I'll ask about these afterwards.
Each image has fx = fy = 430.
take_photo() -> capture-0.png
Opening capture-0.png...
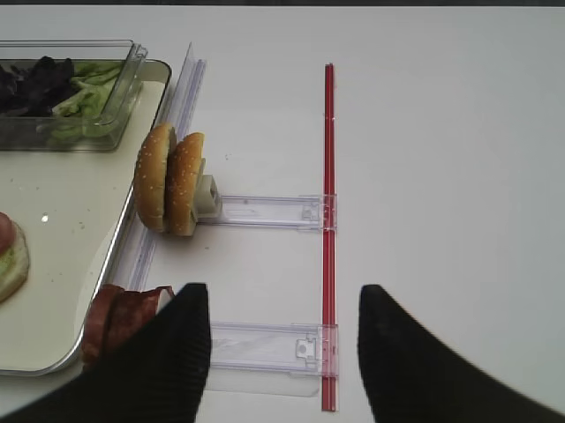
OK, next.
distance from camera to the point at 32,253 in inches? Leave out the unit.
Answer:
15.2
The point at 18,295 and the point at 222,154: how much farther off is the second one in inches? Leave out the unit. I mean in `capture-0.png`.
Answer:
3.6
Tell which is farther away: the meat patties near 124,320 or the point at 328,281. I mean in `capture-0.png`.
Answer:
point at 328,281
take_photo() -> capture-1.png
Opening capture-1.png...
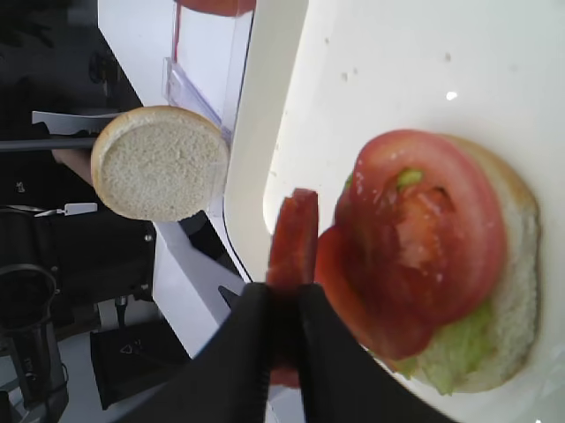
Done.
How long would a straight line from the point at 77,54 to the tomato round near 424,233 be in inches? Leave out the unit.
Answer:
140.6
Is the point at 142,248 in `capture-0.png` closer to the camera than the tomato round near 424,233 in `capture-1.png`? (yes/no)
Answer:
no
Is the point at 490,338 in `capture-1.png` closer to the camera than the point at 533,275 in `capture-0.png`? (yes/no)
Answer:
yes
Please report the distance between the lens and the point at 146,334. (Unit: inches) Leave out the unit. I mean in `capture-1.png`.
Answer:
114.4
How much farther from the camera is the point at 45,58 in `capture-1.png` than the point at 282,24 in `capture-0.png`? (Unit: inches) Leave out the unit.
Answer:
98.5
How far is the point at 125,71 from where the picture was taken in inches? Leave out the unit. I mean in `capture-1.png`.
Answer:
21.6
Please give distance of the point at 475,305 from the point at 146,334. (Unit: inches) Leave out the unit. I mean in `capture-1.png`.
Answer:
121.2
